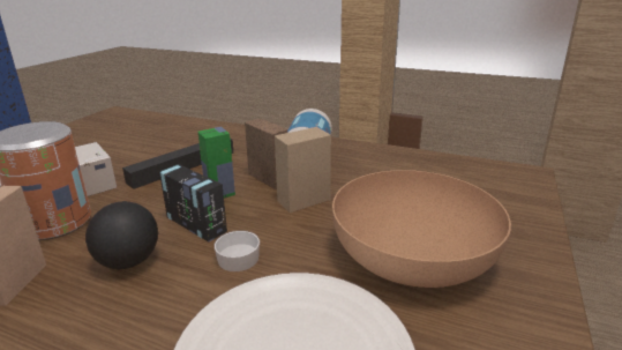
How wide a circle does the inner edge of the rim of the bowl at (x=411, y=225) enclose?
16 centimeters
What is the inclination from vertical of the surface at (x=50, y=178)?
0°
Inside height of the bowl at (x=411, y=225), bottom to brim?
5 centimeters
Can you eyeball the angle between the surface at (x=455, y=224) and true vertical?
52°
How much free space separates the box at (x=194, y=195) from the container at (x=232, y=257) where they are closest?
2 centimeters
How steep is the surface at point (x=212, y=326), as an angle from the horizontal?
20°
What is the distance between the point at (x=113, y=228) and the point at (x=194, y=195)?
8 centimeters
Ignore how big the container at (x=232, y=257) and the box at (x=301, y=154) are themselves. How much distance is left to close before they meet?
7 centimeters
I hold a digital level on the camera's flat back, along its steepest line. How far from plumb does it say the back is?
27°
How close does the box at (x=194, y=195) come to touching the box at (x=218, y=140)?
3 centimeters
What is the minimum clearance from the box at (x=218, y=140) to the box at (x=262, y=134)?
4 centimeters
